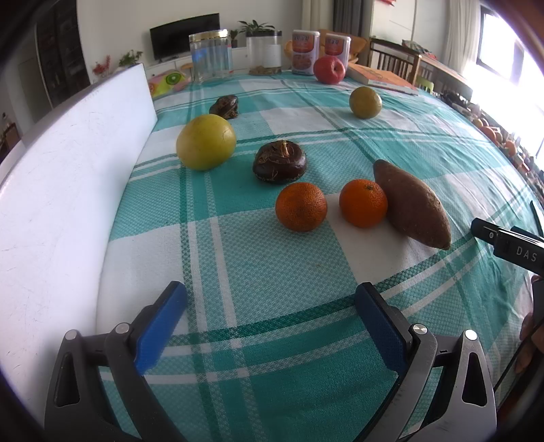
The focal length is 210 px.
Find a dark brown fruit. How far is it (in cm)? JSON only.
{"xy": [279, 161], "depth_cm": 15.1}
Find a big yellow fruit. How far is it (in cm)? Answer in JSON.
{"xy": [205, 141], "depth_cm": 15.2}
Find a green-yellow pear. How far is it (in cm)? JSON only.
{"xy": [365, 101], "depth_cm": 23.2}
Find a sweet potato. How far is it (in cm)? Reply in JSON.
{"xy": [411, 204], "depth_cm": 12.2}
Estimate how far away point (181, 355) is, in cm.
9.1
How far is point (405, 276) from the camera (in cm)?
11.5
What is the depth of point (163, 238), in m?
0.136
